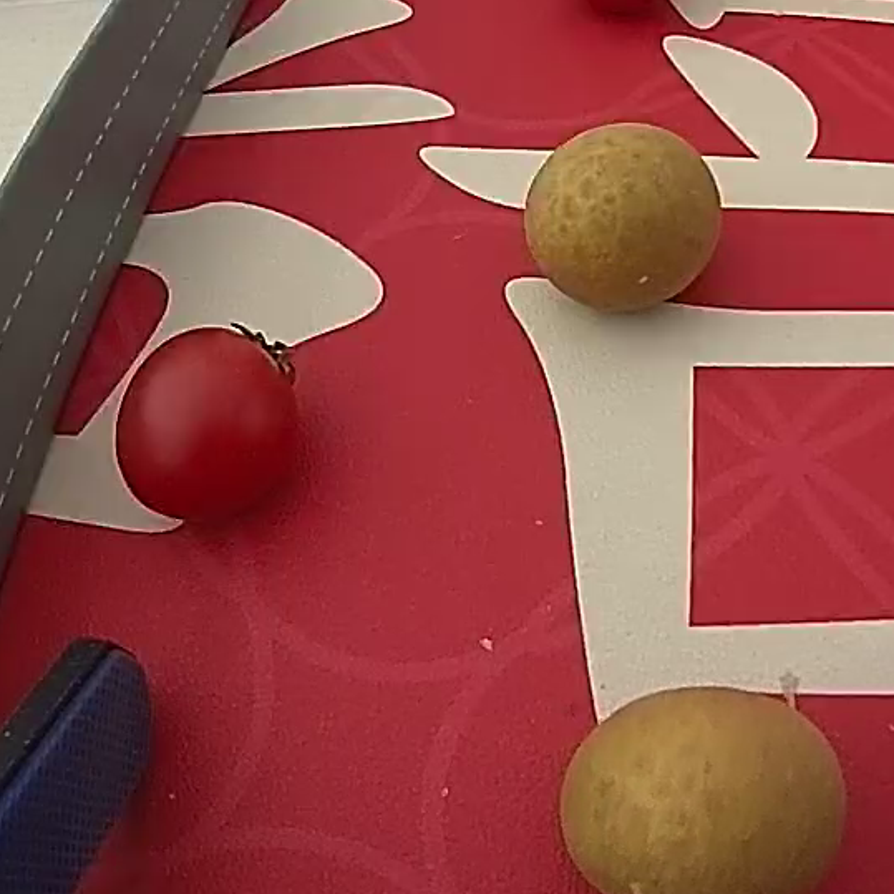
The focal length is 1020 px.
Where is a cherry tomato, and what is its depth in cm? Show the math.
Pixel: (208, 428)
Opposite edges: (208, 327), (208, 519)
Size in pixels = 519 − 327 = 192 px
Actual size ≈ 2.4 cm
Depth = focal length × actual size ÷ size in pixels = 1020 × 2.4 ÷ 192 = 12.8 cm
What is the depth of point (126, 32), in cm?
14.2
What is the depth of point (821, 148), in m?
0.167
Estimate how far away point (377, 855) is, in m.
0.103
